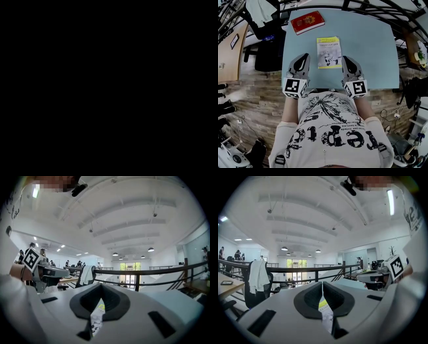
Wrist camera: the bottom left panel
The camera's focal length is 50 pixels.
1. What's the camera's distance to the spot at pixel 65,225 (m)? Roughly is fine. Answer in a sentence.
Looking through the camera, the spot at pixel 65,225 is about 2.11 metres away.
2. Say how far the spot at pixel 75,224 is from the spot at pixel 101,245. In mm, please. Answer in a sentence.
Between the spot at pixel 75,224 and the spot at pixel 101,245, the distance is 3173 millimetres.
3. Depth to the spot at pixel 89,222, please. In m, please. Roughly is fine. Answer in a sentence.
Along the camera's viewing axis, the spot at pixel 89,222 is 2.38 metres out.
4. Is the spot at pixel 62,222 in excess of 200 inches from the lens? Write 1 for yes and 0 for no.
0
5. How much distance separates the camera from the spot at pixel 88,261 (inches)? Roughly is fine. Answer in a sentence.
The distance from the camera to the spot at pixel 88,261 is 251 inches.
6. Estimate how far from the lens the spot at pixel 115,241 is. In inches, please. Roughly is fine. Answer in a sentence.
Along the camera's viewing axis, the spot at pixel 115,241 is 175 inches out.
